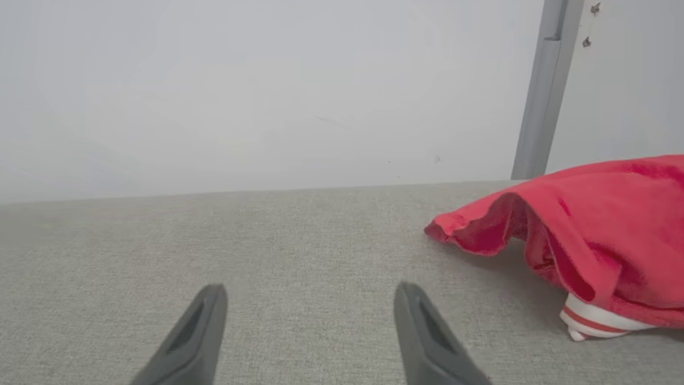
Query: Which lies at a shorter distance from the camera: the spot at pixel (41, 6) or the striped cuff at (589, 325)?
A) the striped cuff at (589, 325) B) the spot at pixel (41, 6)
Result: A
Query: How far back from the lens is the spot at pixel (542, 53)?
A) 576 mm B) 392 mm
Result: A
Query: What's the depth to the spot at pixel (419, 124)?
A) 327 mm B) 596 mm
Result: B
